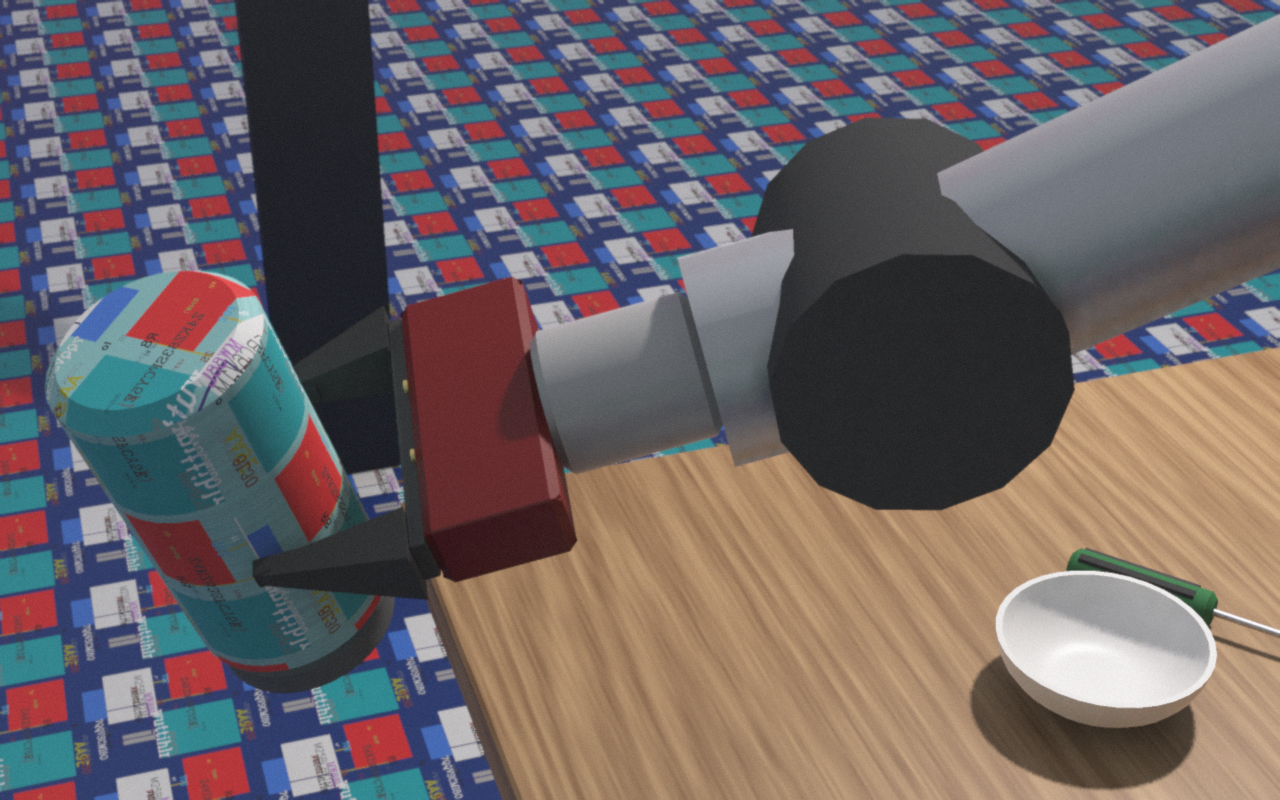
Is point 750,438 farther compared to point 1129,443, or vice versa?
point 1129,443

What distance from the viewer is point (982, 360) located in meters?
0.593

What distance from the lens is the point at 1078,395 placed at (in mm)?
1134

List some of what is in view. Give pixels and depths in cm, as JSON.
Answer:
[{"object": "jar", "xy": [216, 469], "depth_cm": 59.6}]

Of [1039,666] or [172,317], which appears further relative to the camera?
[1039,666]

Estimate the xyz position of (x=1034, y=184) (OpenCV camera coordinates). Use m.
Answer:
(0.125, -0.069, 0.594)

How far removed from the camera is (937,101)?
3.362 meters

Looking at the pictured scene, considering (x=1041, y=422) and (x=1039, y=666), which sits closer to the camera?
(x=1041, y=422)

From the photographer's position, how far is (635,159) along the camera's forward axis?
3.135 m

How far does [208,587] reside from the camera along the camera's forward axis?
2.081 feet

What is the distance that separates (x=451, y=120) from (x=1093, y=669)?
250.0 cm

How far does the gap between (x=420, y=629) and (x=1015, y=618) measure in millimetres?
1236

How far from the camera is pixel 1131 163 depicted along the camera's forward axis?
0.580 meters

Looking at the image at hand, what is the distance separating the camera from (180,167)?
10.137ft

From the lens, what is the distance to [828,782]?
0.846 metres

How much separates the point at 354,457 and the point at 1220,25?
2.212 m

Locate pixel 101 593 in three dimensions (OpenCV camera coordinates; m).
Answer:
(-0.610, 0.219, 2.114)

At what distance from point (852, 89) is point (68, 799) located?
6.798 feet
